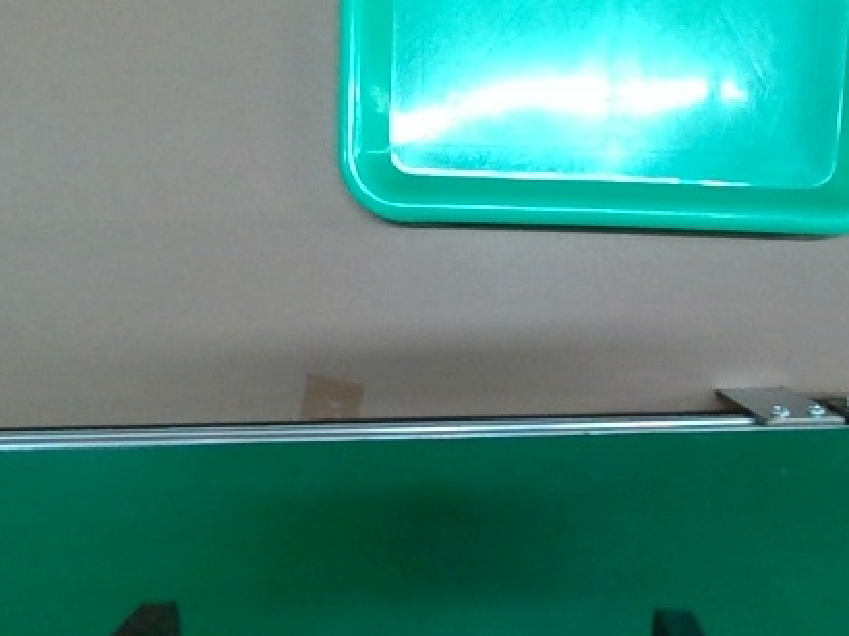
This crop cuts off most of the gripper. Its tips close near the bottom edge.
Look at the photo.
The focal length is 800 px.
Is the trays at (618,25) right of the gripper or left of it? For the trays at (618,25), it's right.
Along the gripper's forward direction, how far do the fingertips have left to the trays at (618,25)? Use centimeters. 22.9 centimeters or so.
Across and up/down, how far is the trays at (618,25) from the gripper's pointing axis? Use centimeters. It's 7.8 centimeters right and 17.9 centimeters up in the gripper's frame.
